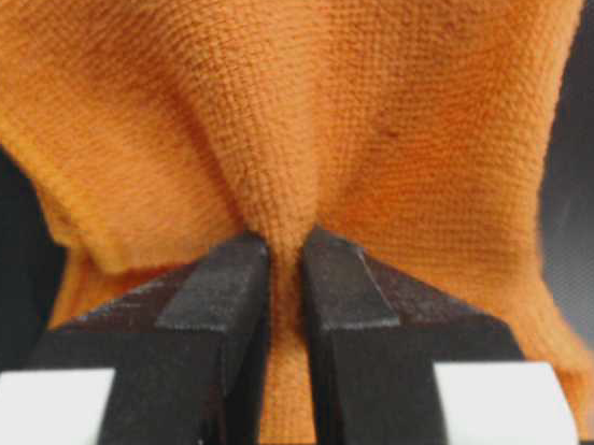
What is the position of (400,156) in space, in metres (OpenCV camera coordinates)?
(0.025, -0.016, 0.163)

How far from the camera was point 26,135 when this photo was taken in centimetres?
16.0

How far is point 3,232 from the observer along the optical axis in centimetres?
17.2

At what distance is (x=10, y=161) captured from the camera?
0.548 feet

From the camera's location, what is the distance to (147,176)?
6.41 inches

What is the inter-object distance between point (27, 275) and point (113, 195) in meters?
0.034

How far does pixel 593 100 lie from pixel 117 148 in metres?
0.120

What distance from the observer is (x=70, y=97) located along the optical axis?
159 mm

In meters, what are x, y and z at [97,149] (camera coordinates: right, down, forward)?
(-0.047, -0.017, 0.162)

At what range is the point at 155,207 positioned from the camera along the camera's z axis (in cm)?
16.4

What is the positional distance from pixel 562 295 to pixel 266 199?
0.093 m

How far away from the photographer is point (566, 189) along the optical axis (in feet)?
0.594

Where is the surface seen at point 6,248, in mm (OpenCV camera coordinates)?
(-73, 7, 173)

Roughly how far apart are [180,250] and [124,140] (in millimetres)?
30

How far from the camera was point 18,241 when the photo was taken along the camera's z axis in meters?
0.173

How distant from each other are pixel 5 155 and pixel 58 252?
0.027 m

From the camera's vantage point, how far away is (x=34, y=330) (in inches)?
7.05
